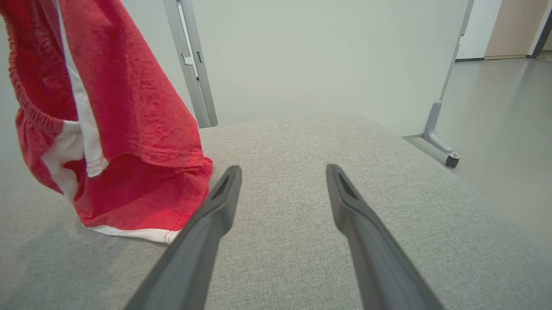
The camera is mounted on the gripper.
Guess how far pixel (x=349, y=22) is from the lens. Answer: The distance from the camera to pixel (x=349, y=22) is 28 inches.
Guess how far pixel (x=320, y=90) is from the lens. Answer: The distance from the camera to pixel (x=320, y=90) is 33 inches.
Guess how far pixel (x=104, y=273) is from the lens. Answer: The distance from the camera to pixel (x=104, y=273) is 8 inches.
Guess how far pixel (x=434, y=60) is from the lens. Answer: The distance from the camera to pixel (x=434, y=60) is 33 inches.
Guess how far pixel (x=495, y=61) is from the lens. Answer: The distance from the camera to pixel (x=495, y=61) is 96 inches.
